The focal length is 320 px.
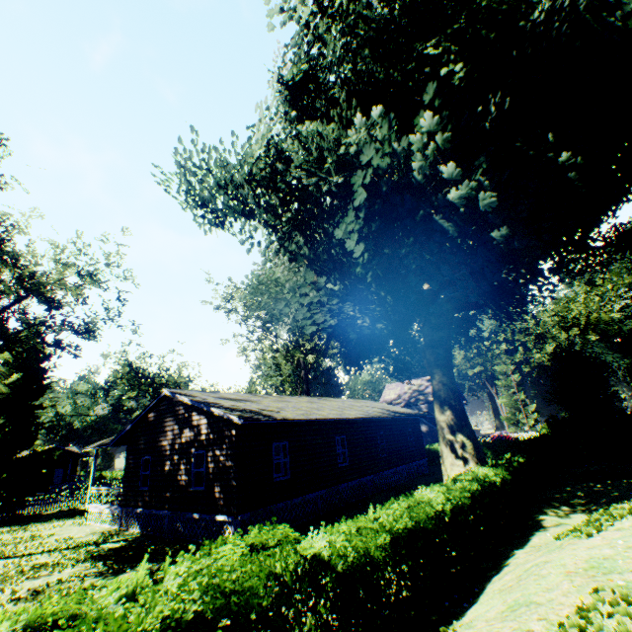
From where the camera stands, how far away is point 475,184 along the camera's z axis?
282 inches

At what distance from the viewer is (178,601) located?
348 centimetres

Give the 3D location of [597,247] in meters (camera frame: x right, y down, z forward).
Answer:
(18.89, -4.60, 21.17)

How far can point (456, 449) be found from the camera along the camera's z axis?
51.0 ft

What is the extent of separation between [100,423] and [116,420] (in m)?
5.33

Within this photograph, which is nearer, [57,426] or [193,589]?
[193,589]

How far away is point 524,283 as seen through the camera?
1230 cm

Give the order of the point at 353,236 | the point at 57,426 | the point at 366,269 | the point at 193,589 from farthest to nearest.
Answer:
the point at 57,426 > the point at 366,269 > the point at 353,236 > the point at 193,589

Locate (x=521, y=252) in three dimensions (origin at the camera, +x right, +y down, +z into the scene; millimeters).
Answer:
(8536, -2641, 13102)

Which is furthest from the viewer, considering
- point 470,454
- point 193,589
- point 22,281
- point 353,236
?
point 22,281

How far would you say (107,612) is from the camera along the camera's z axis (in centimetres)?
327

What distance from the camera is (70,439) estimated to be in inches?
2719

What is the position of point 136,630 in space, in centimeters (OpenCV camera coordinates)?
(-177, 311, 313)

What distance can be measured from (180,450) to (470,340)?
22016 mm

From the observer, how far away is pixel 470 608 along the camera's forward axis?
5.93m

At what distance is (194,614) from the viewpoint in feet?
11.6

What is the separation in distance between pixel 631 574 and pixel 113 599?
6797mm

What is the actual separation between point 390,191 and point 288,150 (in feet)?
19.9

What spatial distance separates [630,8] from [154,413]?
23.7 metres

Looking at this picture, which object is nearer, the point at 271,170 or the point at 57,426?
the point at 271,170

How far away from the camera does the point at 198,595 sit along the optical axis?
11.7 feet

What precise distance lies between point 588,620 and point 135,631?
500cm

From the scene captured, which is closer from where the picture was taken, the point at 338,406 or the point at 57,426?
the point at 338,406
